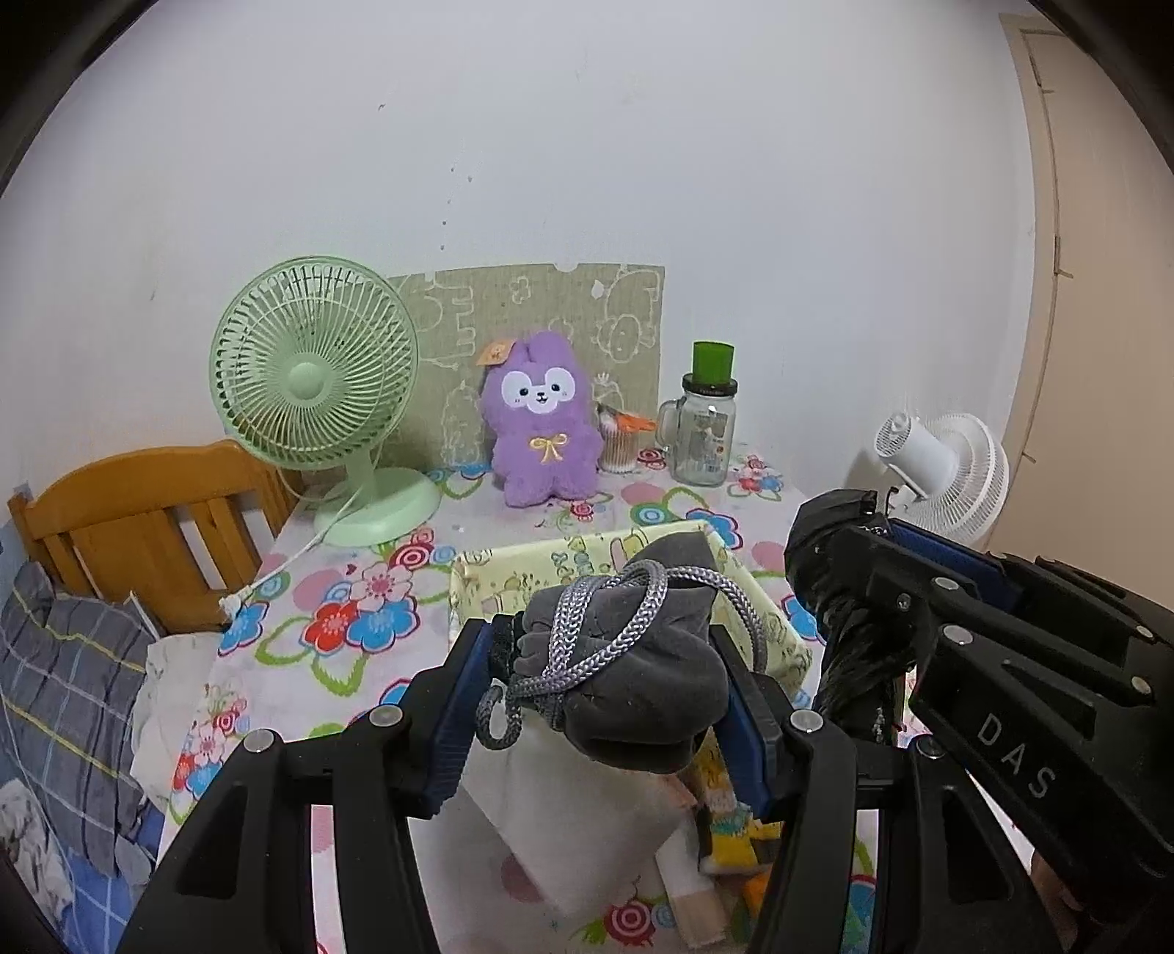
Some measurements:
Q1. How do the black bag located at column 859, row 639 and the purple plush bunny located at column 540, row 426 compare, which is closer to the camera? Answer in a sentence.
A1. Of the black bag located at column 859, row 639 and the purple plush bunny located at column 540, row 426, nearest the camera position is the black bag.

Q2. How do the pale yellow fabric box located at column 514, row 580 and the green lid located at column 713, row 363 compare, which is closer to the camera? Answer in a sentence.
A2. Of the pale yellow fabric box located at column 514, row 580 and the green lid located at column 713, row 363, nearest the camera position is the pale yellow fabric box.

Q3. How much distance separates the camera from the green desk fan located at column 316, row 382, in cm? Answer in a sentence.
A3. The camera is separated from the green desk fan located at column 316, row 382 by 33 cm.

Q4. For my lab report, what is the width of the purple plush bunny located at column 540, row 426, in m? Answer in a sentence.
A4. In reality, the purple plush bunny located at column 540, row 426 is 0.13 m wide.

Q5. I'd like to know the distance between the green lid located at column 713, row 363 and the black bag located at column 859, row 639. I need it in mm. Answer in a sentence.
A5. The straight-line distance between the green lid located at column 713, row 363 and the black bag located at column 859, row 639 is 455 mm.

